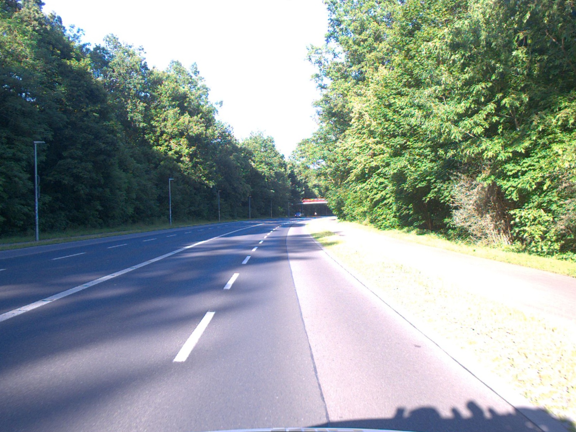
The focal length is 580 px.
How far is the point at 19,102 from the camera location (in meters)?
34.4

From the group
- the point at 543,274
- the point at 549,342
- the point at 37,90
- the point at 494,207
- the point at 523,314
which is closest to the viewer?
the point at 549,342

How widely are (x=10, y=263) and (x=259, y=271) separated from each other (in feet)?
25.7

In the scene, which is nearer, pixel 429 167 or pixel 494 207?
pixel 494 207

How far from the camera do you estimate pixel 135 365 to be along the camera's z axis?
19.8ft

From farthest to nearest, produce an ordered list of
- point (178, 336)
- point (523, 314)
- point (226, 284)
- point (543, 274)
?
point (543, 274) → point (226, 284) → point (523, 314) → point (178, 336)

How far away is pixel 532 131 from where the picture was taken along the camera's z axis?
731 inches

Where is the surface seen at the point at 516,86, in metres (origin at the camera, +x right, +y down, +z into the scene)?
(7.90, -4.26, 20.10)

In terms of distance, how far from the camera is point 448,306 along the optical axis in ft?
32.7

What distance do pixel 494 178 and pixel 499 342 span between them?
1409 centimetres

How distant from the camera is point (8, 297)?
10.7 metres

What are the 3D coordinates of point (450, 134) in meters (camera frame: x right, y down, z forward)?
(6.22, -2.98, 22.23)

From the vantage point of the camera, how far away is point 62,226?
41657 millimetres

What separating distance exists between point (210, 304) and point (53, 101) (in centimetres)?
3043

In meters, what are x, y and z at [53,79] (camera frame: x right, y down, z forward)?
(-16.31, -9.07, 40.38)

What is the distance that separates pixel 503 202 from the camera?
74.4ft

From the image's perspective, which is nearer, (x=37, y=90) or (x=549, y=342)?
(x=549, y=342)

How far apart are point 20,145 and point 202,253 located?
69.4ft

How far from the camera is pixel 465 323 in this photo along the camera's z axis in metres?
8.33

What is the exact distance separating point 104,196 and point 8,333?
142 feet

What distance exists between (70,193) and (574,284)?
40843mm

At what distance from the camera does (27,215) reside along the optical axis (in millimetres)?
37842

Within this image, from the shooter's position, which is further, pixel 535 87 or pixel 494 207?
pixel 494 207
